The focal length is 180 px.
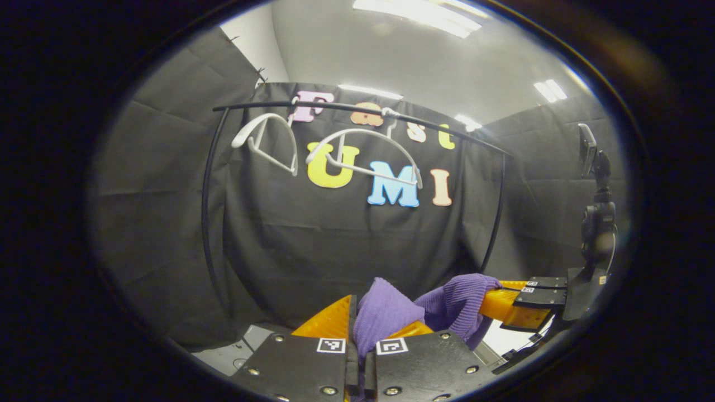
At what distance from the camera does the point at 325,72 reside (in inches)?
85.40

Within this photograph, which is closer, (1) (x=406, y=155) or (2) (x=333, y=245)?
(1) (x=406, y=155)

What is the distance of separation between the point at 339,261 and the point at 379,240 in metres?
0.265

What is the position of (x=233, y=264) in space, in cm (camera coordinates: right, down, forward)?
(-72.9, 41.8, 81.1)

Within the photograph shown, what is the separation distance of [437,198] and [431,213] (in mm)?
115

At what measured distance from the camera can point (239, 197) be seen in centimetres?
86.3

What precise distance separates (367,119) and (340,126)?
0.210 m

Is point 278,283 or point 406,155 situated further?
point 278,283

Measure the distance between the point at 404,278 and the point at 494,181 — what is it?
101.1 cm

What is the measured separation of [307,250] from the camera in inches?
35.91

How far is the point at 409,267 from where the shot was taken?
1.041 m

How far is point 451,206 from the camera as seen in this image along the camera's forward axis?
42.45 inches

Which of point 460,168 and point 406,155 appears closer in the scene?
point 406,155

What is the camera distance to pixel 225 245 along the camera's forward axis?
81.3 cm

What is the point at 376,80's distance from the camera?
7.429 ft

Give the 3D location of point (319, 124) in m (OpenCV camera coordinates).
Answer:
(-0.246, -0.586, 1.055)

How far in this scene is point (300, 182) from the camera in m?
0.959
